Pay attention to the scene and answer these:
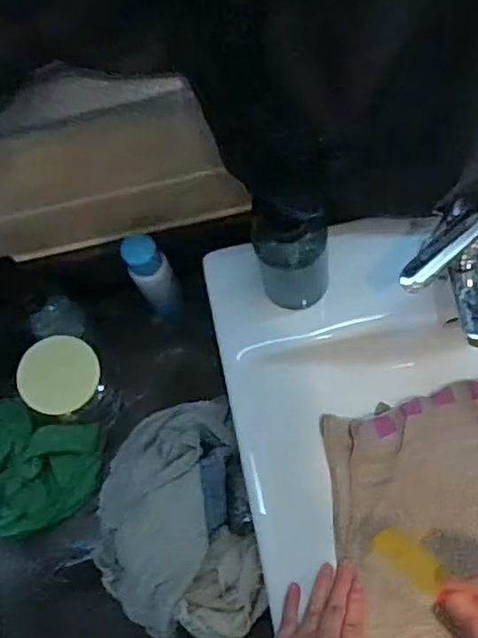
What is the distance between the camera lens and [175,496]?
2.090 feet

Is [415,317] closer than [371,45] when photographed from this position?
No

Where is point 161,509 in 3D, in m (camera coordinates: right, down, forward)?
(-0.076, 0.192, 0.631)

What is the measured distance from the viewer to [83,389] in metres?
0.696

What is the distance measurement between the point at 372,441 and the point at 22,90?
419mm

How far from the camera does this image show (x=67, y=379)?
0.694 meters

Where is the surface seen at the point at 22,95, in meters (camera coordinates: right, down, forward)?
(-0.136, -0.139, 0.444)

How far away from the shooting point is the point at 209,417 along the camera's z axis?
0.712 meters

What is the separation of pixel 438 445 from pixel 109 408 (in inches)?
14.48

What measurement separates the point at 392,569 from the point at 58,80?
46.7cm

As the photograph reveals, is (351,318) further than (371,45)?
Yes

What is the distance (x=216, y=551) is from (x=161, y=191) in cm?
37.4

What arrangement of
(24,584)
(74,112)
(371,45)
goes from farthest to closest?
(24,584) > (74,112) > (371,45)

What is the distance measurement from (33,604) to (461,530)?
0.461m

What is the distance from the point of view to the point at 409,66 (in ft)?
1.452

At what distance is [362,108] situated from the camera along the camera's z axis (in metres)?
0.454

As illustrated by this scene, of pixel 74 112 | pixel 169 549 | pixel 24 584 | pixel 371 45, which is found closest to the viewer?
pixel 371 45

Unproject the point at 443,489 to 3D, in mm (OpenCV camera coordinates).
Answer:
(206, 172, 608)

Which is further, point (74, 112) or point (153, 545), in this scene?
point (153, 545)

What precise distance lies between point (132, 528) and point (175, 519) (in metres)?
0.045

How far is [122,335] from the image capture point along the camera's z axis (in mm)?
807

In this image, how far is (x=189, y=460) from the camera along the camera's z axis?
0.656 m

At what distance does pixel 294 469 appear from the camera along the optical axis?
0.604 meters
